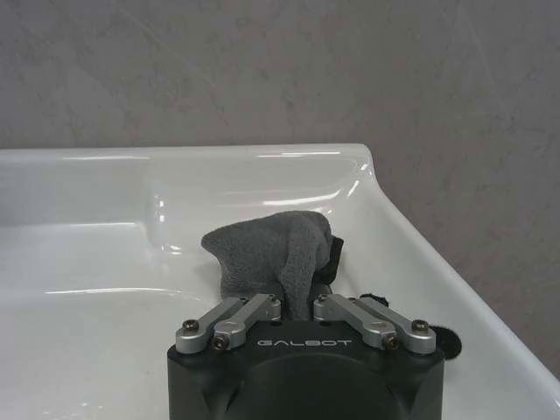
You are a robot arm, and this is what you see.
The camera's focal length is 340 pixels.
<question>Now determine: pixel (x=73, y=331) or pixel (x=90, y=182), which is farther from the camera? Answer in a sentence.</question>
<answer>Of the pair pixel (x=73, y=331) and pixel (x=90, y=182), the one farther out is pixel (x=90, y=182).</answer>
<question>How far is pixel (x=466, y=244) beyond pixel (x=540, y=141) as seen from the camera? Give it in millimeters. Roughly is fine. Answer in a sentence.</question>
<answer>Along the optical axis, pixel (x=466, y=244) lies beyond pixel (x=540, y=141) by 63 mm.</answer>
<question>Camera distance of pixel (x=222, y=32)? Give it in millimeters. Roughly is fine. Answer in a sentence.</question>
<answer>The range from the camera to pixel (x=222, y=32) is 293 mm.</answer>
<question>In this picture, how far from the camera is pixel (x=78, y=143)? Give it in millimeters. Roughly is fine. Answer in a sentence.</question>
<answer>The z-distance from the camera to pixel (x=78, y=143) is 317 mm.</answer>
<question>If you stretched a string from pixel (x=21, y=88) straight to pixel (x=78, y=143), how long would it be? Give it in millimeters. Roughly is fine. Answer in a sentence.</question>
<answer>The Euclidean distance from pixel (x=21, y=88) to pixel (x=78, y=143) measures 59 mm.</answer>
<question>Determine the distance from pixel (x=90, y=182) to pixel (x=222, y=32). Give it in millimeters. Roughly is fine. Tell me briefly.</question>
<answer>Straight-line distance, pixel (x=90, y=182) to pixel (x=222, y=32): 177 mm.</answer>
